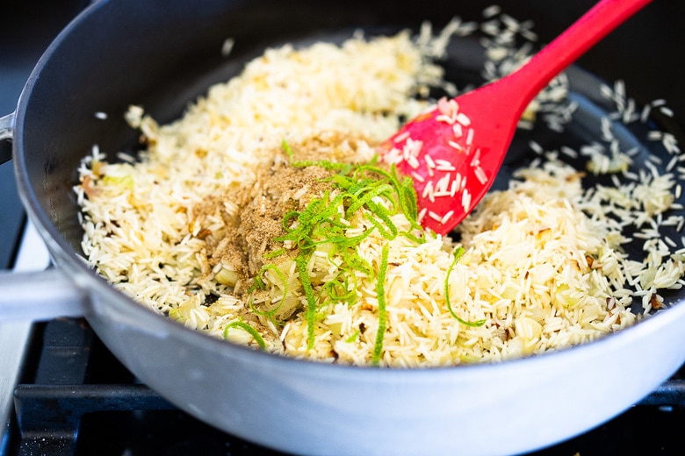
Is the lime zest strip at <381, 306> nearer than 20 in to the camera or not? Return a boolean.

true

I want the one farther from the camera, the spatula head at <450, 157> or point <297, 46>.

point <297, 46>

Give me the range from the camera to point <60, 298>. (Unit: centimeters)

about 27.3 cm

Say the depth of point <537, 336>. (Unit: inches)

about 12.9 in

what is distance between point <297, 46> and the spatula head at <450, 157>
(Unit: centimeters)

about 12.0 cm

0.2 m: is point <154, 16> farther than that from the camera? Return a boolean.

true

